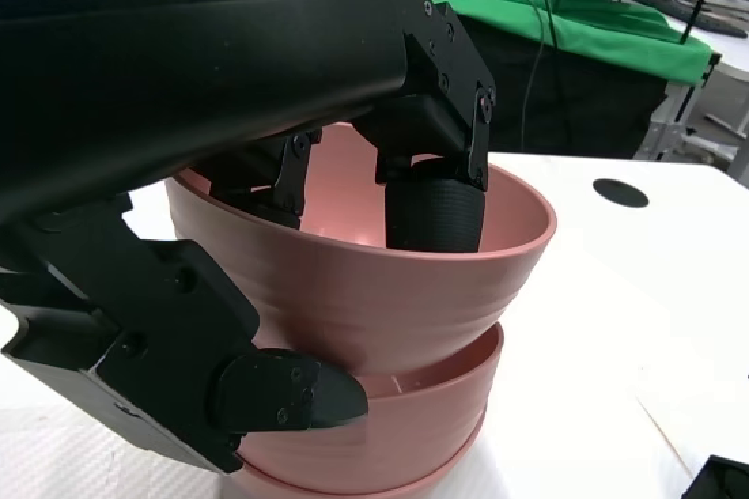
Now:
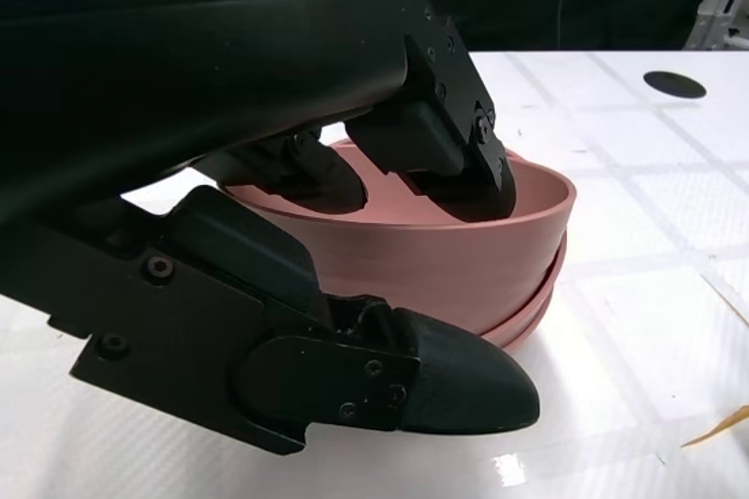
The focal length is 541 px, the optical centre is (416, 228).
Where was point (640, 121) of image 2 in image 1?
[588, 229]
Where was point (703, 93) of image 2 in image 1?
[646, 203]
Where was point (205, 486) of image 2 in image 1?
out of view
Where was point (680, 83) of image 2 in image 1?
[626, 192]
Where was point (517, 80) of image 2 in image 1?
hidden
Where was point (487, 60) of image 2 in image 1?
hidden
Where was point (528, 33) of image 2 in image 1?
[494, 127]
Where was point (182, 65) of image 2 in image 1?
on the gripper
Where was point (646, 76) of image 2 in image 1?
[595, 183]
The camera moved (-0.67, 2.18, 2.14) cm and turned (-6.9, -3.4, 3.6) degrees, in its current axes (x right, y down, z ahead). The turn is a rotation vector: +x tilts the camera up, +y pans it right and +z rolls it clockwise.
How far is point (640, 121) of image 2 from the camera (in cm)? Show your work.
In image 1: (588, 229)
Lens distortion: small
Corrected for the turn = (588, 229) rotated by (6.9, 3.4, -3.6) degrees = (623, 151)
Shift in y = 151 - 121 = 30 px
Pixels from centre = 151 - 228 = -77 px
Depth = (focal length * move down - pixels from centre * move ahead) / shift = (541 * 2.18 - (-77) * 2.14) / 30 = (1179.38 - (-164.78)) / 30 = 1344.16 / 30 = 44.8 cm
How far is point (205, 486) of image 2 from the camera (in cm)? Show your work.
In image 1: out of view, so can't triangulate
Estimated depth ≈ 18.5 cm
